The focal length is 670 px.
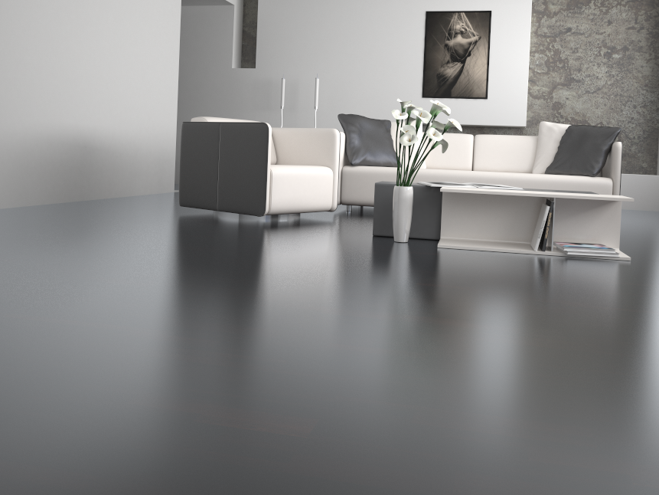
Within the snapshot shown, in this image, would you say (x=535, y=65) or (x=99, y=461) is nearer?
(x=99, y=461)

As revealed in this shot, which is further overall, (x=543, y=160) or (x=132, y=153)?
(x=132, y=153)

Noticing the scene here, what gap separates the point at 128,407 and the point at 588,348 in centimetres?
116

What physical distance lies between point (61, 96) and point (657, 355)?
470cm

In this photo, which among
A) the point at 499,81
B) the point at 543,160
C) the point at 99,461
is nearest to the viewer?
the point at 99,461

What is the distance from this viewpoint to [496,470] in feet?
3.56

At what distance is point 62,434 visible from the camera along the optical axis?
3.80 ft

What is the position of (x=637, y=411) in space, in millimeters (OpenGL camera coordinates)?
(602, -319, -1352)

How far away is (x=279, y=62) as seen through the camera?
8.06 meters

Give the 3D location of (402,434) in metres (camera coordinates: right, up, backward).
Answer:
(0.13, -0.32, -1.20)

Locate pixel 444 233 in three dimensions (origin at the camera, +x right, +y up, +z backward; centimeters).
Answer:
(66, 8, -386)

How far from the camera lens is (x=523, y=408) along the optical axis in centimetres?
135

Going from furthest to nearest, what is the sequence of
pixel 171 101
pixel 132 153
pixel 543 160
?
pixel 171 101 > pixel 132 153 > pixel 543 160

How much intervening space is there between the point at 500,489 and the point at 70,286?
1.70 metres

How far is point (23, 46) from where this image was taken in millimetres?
4685

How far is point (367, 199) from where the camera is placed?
5.49 metres

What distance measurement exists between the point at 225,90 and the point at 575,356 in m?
7.20

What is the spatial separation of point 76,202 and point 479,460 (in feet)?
16.0

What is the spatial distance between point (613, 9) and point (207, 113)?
4960 millimetres

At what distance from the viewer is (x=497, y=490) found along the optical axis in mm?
1022

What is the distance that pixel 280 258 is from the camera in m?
3.04

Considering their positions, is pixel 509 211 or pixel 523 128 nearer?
pixel 509 211

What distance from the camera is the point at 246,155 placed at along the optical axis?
14.5 ft
